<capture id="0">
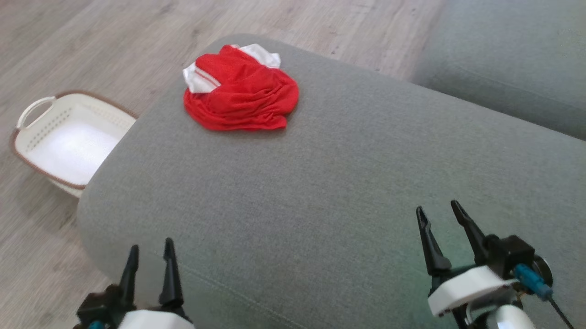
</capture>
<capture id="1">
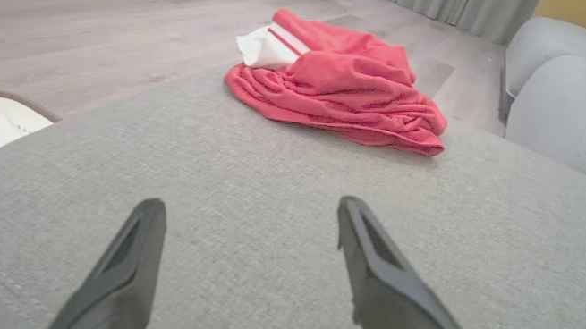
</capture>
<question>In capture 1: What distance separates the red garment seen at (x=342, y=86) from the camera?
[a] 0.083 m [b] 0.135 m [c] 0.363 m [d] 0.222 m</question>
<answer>c</answer>
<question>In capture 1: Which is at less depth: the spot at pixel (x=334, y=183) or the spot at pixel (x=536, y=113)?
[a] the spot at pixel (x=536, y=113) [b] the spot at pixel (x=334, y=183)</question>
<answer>b</answer>
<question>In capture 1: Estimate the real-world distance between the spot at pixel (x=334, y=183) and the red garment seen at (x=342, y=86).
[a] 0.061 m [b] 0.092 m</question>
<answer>b</answer>
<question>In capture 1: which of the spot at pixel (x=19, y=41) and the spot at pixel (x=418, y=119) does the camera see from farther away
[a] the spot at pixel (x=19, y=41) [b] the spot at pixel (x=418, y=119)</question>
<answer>a</answer>
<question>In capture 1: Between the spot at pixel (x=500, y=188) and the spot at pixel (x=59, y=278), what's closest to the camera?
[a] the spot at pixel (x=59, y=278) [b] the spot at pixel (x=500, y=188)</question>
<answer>a</answer>
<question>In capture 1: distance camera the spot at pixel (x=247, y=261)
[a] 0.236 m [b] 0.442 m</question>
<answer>a</answer>
